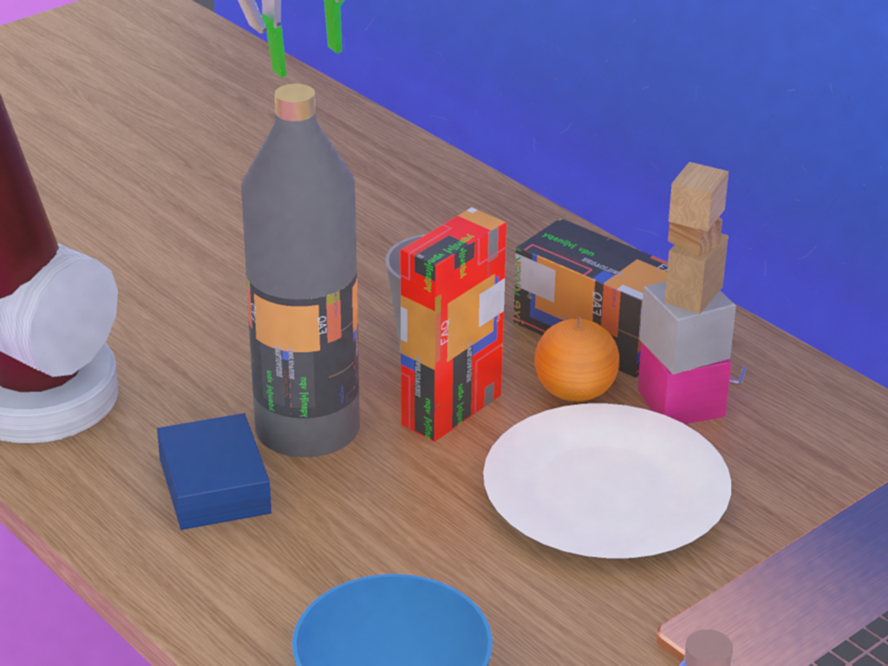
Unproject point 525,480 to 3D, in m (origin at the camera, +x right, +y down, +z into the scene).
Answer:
(0.065, 0.119, 1.566)

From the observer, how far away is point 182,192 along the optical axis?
6.416 ft

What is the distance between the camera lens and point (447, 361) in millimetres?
1586

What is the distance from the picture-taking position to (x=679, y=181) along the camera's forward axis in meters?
1.54

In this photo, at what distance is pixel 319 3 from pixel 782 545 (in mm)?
1047

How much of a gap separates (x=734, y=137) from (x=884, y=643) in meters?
0.61

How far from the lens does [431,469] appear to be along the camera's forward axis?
1589 mm

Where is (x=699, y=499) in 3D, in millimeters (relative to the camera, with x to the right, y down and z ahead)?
(202, 131, 1544)

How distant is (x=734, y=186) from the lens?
188.2 cm

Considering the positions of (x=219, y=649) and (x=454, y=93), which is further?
(x=454, y=93)

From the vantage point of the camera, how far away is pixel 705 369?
1.62m

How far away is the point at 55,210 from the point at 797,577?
0.85 meters

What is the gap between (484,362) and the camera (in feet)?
5.35

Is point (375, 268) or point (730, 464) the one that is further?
point (375, 268)

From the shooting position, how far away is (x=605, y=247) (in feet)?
5.64

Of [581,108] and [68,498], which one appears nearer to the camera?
[68,498]

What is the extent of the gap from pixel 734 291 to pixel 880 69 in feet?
1.06

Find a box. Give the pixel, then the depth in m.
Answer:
[452, 323], 1.570 m
